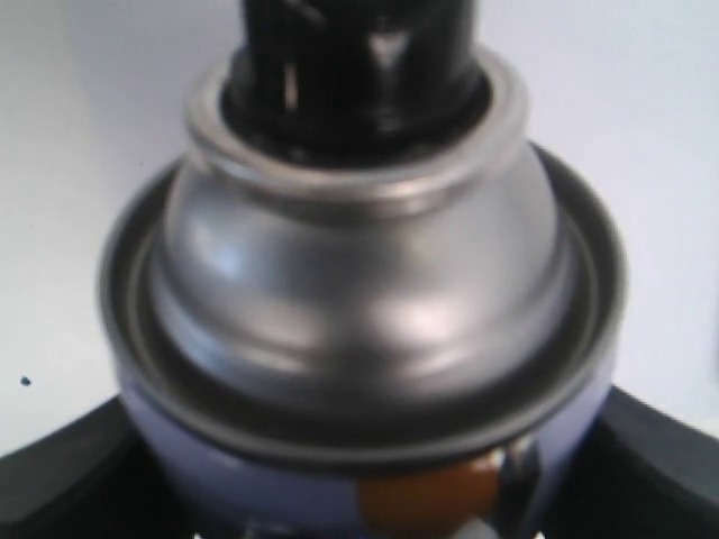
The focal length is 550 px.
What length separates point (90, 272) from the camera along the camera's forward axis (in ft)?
0.629

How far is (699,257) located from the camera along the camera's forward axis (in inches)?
7.84

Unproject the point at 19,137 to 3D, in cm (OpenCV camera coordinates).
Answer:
(-10.7, -3.4, 17.7)

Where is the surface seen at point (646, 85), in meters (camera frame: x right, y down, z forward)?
(0.093, -0.052, 0.180)

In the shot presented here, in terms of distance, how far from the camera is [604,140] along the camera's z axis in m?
0.185

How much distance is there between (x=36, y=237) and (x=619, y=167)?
0.647 feet

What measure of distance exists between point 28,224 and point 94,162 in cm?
3.3

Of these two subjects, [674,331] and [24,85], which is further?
[674,331]

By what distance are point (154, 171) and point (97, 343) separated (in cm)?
6.9

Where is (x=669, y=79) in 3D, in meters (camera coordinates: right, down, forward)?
(0.100, -0.054, 0.180)

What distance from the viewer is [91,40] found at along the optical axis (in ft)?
0.552

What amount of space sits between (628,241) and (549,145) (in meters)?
0.047

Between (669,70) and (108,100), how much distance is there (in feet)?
0.582

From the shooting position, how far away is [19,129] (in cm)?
17.6

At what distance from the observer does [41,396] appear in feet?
0.683

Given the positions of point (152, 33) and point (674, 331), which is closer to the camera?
point (152, 33)

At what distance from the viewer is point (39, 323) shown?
0.198 meters

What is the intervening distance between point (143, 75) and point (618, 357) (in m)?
0.193

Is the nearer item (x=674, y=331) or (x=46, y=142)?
(x=46, y=142)

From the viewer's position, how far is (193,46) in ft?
0.553

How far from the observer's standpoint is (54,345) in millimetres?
201
